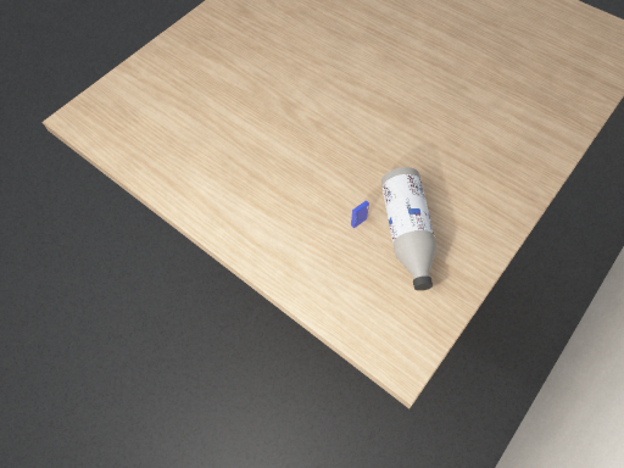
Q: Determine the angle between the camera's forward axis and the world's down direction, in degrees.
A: 29
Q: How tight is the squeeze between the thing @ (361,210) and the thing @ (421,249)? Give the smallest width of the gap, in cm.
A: 3.2
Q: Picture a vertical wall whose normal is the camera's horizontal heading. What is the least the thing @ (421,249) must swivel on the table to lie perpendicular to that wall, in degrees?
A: 4
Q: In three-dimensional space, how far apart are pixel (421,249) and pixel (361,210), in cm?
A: 12.4
